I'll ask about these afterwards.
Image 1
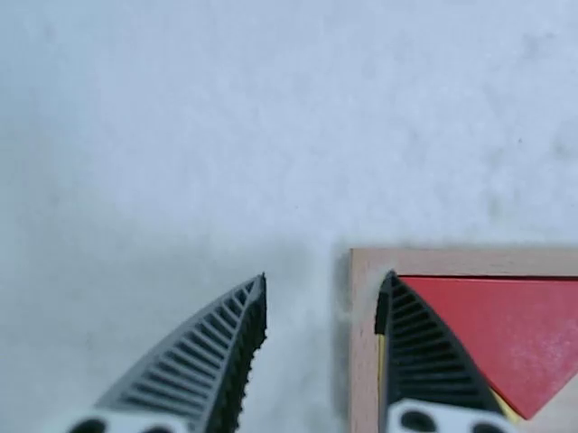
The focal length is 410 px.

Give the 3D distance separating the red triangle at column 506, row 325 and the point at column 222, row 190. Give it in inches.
About 4.4 inches apart.

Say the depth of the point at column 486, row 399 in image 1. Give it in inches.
It's 3.3 inches away.

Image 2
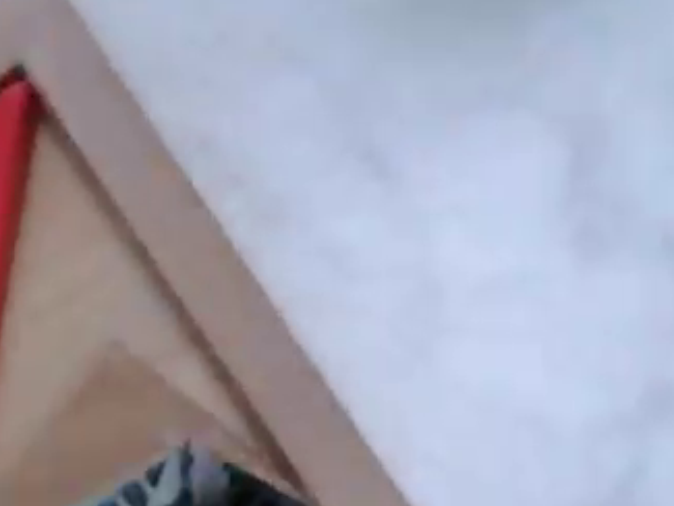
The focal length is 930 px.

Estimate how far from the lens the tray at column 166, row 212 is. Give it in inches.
Somewhere near 4.9 inches.

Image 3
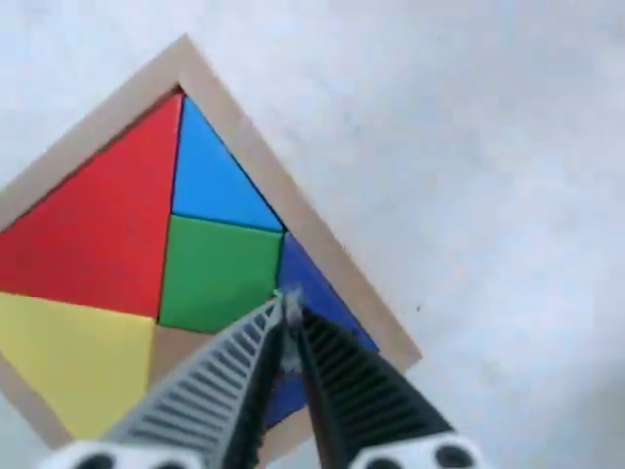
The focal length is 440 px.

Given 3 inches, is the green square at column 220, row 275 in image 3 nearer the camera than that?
no

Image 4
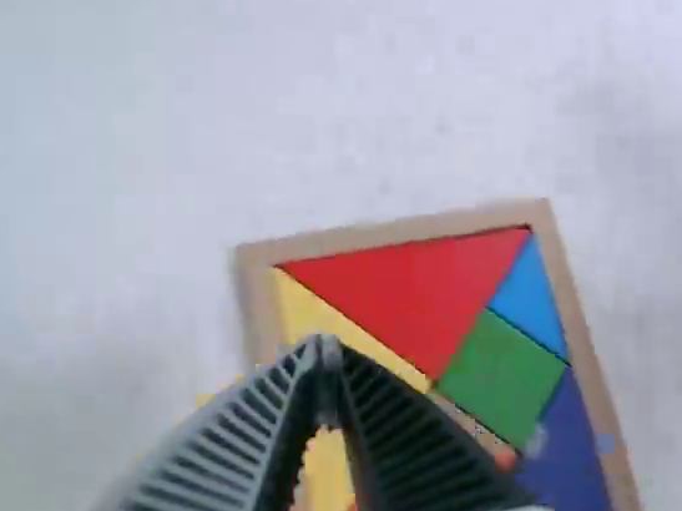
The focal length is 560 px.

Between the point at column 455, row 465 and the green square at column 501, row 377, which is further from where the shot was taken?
It would be the green square at column 501, row 377.

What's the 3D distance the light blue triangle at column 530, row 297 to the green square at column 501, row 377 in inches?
About 1.2 inches, straight-line.

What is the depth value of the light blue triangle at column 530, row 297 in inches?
7.8 inches.

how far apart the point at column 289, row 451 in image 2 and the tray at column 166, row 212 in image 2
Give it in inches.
Just about 1.4 inches.

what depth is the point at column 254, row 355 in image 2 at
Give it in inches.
Close to 4.9 inches.

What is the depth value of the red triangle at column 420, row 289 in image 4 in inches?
7.8 inches or so.

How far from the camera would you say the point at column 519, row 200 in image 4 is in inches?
About 8.5 inches.

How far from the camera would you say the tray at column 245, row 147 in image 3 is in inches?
5.0 inches, roughly.

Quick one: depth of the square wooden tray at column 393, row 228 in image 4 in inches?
8.0 inches from the camera.

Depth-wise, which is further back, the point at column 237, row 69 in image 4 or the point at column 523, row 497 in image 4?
The point at column 237, row 69 in image 4, by depth.

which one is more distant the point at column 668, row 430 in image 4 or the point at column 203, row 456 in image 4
The point at column 668, row 430 in image 4, it's more distant.

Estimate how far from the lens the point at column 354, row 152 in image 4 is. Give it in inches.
8.7 inches.

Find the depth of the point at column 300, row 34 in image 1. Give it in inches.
That's 6.4 inches.

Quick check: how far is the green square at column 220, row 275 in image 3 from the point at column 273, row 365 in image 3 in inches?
I'd say 1.3 inches.

